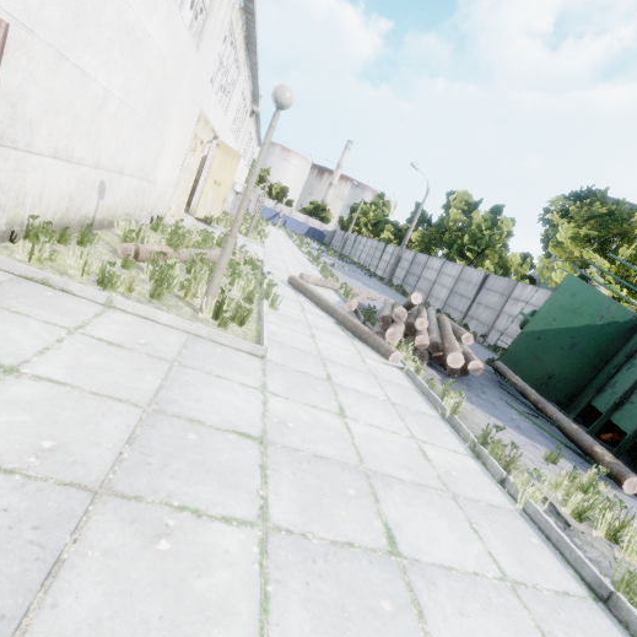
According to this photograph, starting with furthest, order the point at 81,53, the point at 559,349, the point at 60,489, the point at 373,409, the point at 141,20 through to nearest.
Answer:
1. the point at 559,349
2. the point at 141,20
3. the point at 81,53
4. the point at 373,409
5. the point at 60,489

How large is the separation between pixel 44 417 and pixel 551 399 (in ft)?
40.7

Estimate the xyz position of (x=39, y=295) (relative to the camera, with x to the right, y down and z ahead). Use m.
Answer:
(-3.09, -0.25, 4.47)

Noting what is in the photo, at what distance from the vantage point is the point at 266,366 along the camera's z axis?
5.19 metres

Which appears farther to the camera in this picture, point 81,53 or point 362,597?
point 81,53

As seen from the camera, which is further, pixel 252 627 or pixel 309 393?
pixel 309 393

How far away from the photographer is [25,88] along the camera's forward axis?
489 cm

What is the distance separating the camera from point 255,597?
6.74ft

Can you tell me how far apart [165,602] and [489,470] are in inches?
165

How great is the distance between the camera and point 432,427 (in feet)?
18.1

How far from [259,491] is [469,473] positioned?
288 centimetres

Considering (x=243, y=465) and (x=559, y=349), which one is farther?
(x=559, y=349)

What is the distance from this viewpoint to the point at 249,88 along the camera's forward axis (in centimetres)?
2287

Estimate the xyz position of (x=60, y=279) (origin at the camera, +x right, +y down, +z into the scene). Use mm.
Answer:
(-3048, -459, 4773)

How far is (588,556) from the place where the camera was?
12.6 feet

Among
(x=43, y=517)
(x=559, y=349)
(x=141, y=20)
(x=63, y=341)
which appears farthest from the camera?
(x=559, y=349)

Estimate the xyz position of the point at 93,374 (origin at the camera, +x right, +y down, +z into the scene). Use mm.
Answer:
(-1911, 488, 3412)

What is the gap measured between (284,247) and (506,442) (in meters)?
22.6

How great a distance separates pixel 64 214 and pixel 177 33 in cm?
514

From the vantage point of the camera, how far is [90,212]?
7.99 meters

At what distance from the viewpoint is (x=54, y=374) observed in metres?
3.19

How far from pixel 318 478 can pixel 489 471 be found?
271 centimetres

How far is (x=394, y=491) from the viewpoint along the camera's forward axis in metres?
3.55
